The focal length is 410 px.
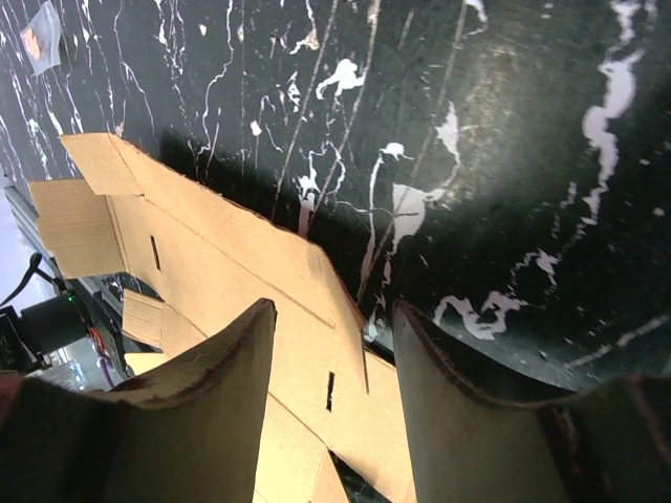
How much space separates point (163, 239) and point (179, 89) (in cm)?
11.4

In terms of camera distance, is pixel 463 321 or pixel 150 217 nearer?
pixel 463 321

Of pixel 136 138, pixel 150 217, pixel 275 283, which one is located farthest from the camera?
pixel 150 217

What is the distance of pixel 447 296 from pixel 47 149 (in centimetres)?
44.1

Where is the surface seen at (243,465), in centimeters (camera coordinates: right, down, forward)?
(-2.3, 5.0, 9.7)

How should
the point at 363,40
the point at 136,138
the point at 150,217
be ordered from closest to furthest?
1. the point at 363,40
2. the point at 136,138
3. the point at 150,217

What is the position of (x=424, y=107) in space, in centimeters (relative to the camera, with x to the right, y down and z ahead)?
(2.5, -4.3, 11.9)

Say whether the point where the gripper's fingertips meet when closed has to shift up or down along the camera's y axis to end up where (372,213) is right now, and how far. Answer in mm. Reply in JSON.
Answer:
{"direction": "up", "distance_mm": 35}

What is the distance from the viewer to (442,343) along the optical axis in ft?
0.323

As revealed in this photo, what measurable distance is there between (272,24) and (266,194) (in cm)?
6.9

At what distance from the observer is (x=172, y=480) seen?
0.062 meters

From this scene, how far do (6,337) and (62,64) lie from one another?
320 millimetres

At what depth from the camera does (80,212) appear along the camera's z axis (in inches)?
12.08

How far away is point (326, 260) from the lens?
16.9 cm

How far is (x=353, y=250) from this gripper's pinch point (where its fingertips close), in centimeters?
2.6

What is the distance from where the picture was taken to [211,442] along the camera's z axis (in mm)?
73

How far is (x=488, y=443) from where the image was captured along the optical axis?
0.186 ft

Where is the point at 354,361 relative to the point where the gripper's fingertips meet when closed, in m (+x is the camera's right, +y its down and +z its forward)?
(0.009, 0.028, 0.034)

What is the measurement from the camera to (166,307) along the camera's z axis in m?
0.322

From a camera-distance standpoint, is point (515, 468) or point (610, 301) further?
point (610, 301)

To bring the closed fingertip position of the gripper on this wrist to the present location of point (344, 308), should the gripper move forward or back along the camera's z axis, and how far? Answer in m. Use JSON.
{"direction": "forward", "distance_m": 0.025}

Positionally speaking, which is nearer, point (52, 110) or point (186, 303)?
point (186, 303)

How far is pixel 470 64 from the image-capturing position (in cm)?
10.6

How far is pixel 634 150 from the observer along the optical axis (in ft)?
0.293

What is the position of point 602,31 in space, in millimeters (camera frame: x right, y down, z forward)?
(56, -47, 86)

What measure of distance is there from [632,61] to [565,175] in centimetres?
2.7
